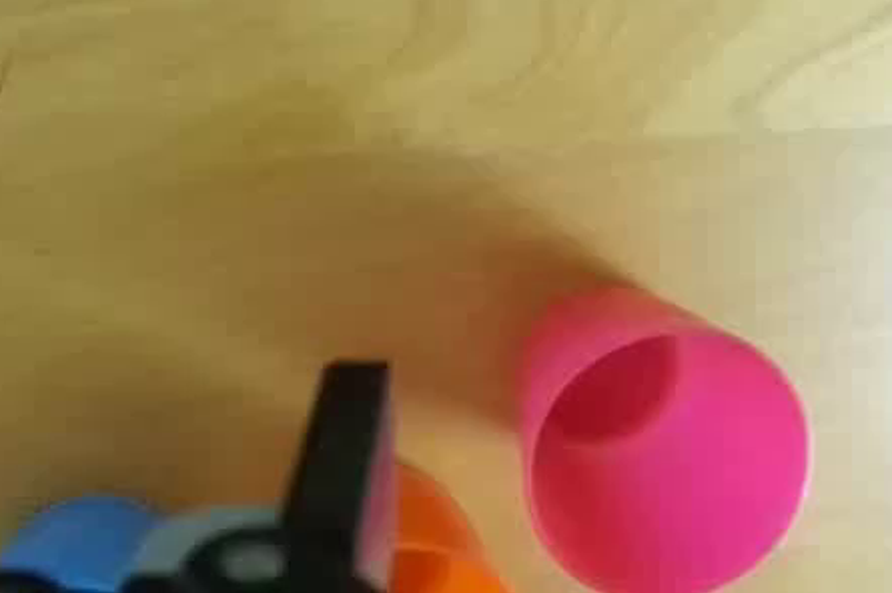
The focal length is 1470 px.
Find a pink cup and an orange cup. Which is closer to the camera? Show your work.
Pink cup: at (664, 429), depth ≈ 46.4 cm
Orange cup: at (450, 589), depth ≈ 38.6 cm
Compare the depths: 38.6 < 46.4
Closer: orange cup
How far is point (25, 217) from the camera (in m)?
0.424
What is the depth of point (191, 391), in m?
0.443
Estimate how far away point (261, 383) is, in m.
0.446
